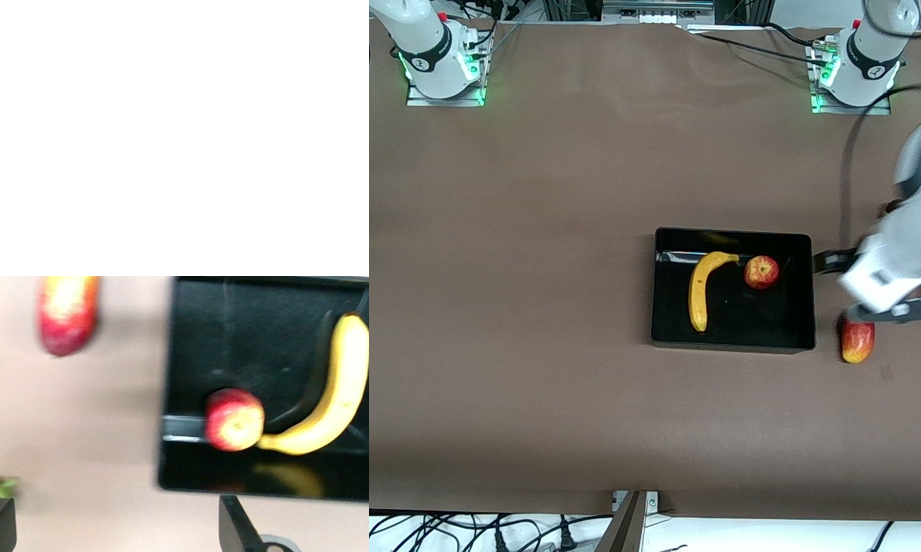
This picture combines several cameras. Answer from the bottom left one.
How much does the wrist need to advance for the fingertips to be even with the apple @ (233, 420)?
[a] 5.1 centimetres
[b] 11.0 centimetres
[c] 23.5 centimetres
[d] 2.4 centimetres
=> [c]
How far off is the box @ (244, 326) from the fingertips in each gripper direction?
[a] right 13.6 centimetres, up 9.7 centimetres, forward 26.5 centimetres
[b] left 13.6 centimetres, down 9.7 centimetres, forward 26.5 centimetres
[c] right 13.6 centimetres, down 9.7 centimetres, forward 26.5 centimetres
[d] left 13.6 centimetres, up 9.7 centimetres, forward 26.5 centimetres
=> [a]
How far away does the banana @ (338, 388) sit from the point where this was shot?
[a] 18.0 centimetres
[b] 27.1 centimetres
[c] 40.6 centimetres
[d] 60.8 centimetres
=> [c]
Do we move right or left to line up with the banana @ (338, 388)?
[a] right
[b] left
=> [a]
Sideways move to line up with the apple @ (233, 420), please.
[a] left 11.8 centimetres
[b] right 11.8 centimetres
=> [b]
